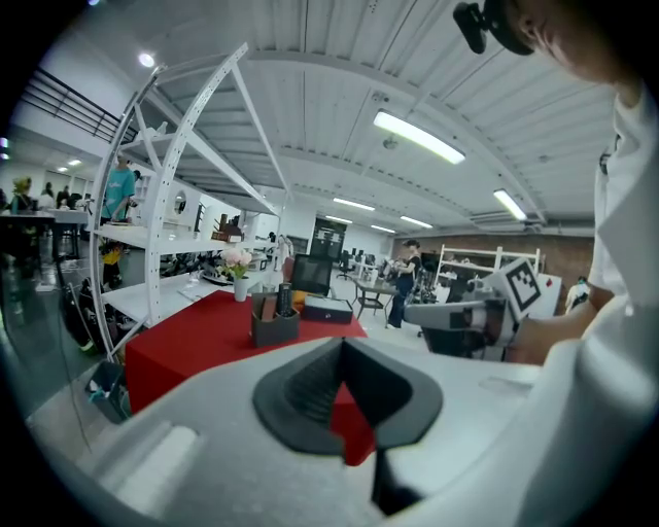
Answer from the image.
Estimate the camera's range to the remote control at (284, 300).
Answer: Roughly 0.52 m
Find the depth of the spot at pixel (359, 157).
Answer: Roughly 2.57 m
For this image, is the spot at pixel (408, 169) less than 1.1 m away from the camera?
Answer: No
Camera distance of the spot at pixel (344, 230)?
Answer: Roughly 5.00 m
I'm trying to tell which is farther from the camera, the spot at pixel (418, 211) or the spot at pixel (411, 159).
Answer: The spot at pixel (418, 211)
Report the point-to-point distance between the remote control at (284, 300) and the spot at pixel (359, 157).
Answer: Roughly 2.98 m
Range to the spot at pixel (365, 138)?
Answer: Roughly 2.00 m
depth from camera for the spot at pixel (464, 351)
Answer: Roughly 0.16 m
